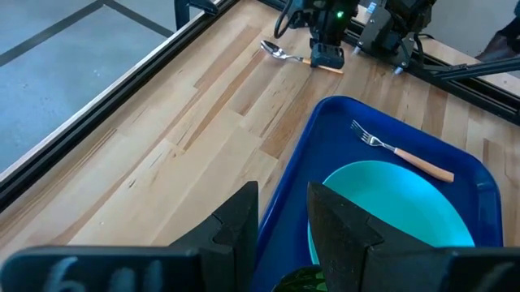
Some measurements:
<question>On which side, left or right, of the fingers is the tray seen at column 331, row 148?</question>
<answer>Hmm, right.</answer>
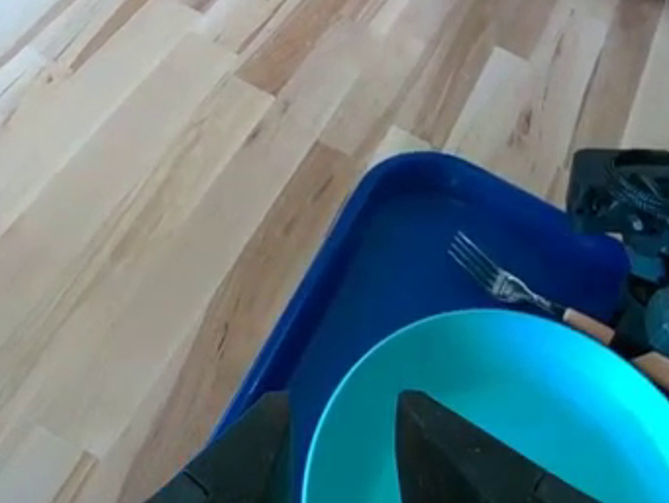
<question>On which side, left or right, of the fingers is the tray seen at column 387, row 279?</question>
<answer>Hmm, right.</answer>
